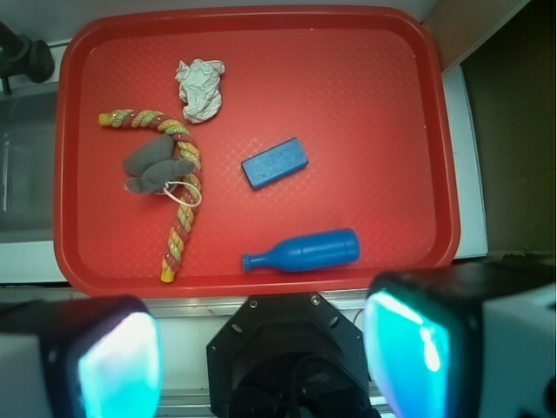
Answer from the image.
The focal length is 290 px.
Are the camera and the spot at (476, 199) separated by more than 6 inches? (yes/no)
Yes.
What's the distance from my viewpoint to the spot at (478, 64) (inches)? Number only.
11.3
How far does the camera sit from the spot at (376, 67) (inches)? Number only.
12.0
